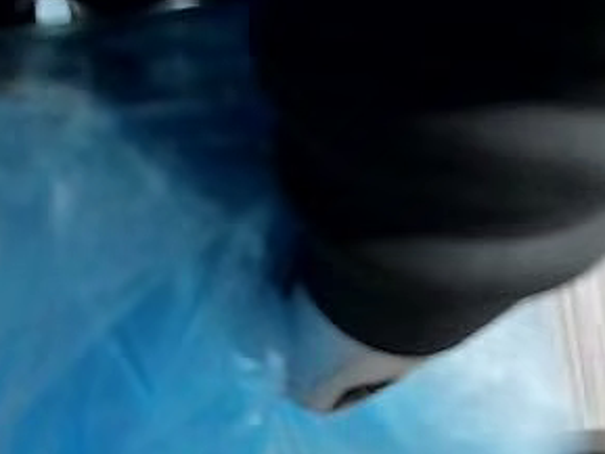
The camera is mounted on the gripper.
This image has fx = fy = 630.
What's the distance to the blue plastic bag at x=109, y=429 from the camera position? 9.2 centimetres
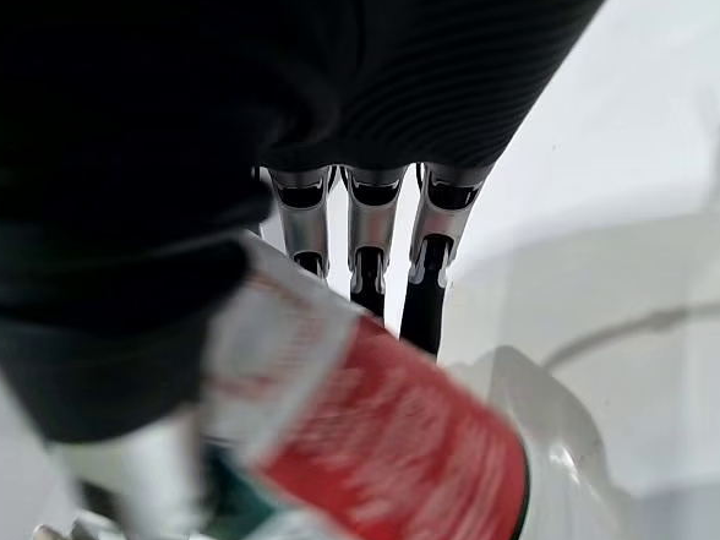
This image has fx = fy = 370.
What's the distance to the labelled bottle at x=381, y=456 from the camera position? 6.1 centimetres
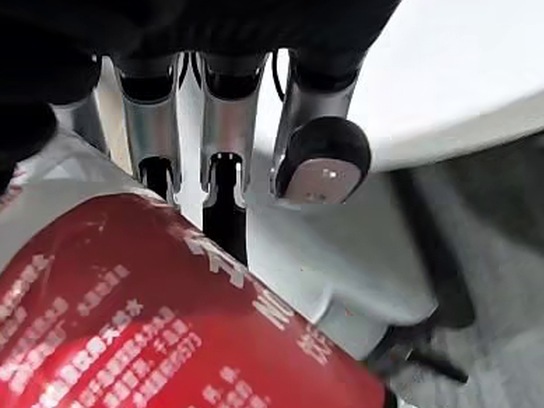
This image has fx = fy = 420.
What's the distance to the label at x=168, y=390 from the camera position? 6.4 centimetres
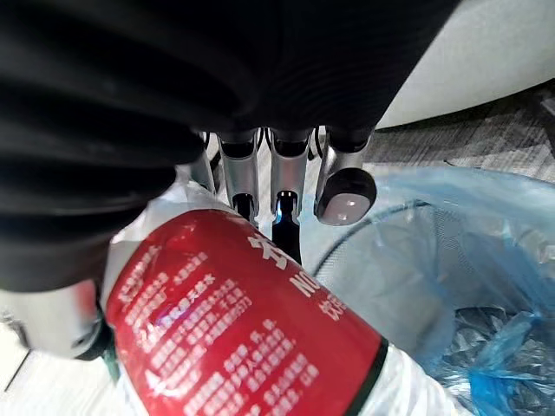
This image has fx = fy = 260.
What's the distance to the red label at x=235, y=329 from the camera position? 6.3 centimetres
